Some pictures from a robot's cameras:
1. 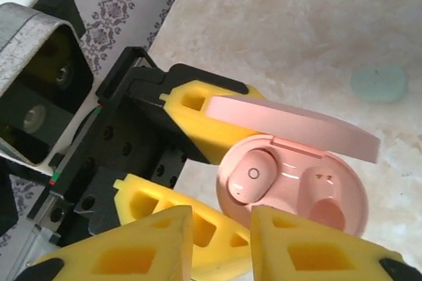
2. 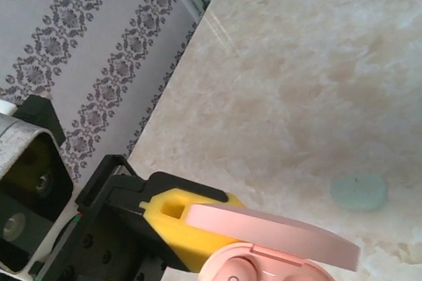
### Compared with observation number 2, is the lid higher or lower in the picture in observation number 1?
Higher

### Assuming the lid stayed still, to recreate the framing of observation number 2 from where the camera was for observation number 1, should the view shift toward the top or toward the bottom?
Toward the top

